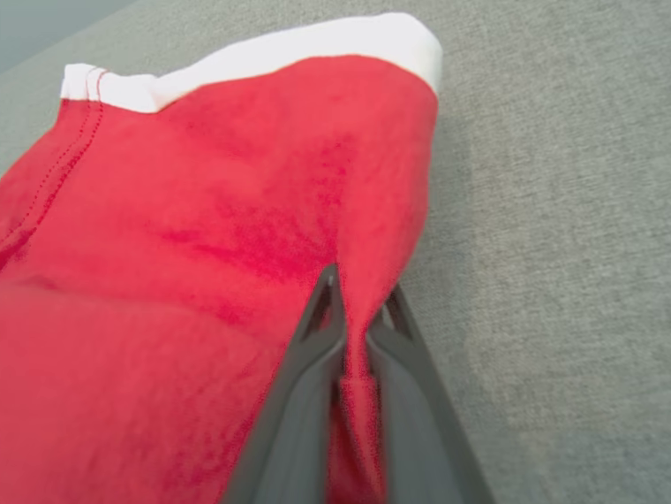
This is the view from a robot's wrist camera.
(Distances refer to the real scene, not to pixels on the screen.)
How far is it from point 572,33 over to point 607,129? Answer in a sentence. A string stretched from point 572,33 to point 607,129 would measure 4.4 cm.
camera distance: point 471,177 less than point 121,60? yep
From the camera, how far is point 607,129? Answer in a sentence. The range from the camera to point 607,129 is 13.7 cm.
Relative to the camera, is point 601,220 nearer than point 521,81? yep
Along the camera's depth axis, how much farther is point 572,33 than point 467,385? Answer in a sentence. The depth gap between point 467,385 and the farther point 572,33 is 2.7 cm.
